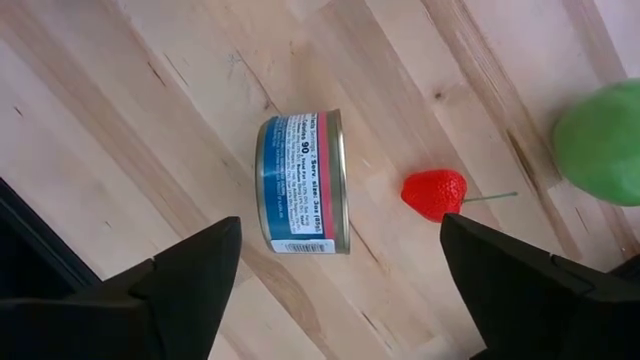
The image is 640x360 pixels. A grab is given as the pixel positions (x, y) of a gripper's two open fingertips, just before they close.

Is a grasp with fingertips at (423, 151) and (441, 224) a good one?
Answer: Yes

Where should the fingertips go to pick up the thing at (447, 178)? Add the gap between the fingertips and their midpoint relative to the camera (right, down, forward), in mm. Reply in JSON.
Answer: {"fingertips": [[412, 160], [444, 214]], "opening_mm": 48, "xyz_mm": [79, 8, 233]}

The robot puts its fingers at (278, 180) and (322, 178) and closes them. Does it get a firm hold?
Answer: No

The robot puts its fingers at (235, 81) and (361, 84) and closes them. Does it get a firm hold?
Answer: No

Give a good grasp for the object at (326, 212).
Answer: [[240, 183], [360, 175]]

